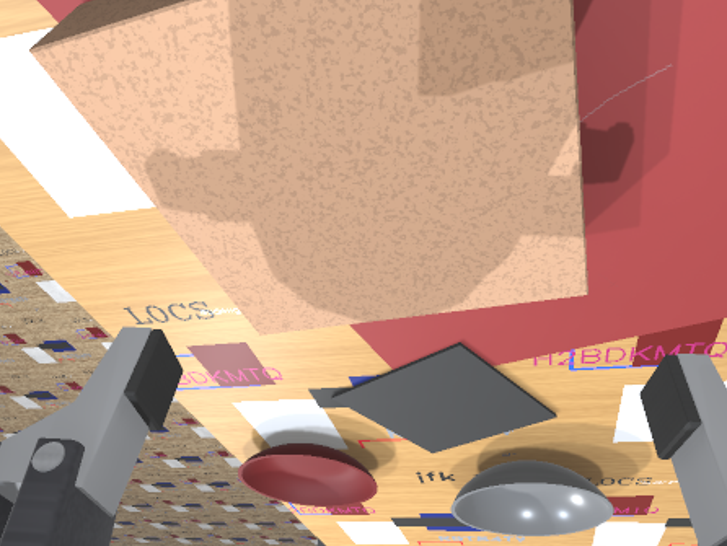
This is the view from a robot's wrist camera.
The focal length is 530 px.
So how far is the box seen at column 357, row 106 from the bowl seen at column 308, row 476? approximately 36.9 centimeters
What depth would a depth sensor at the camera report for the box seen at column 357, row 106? approximately 14.8 centimeters
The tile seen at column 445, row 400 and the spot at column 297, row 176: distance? approximately 20.7 centimeters
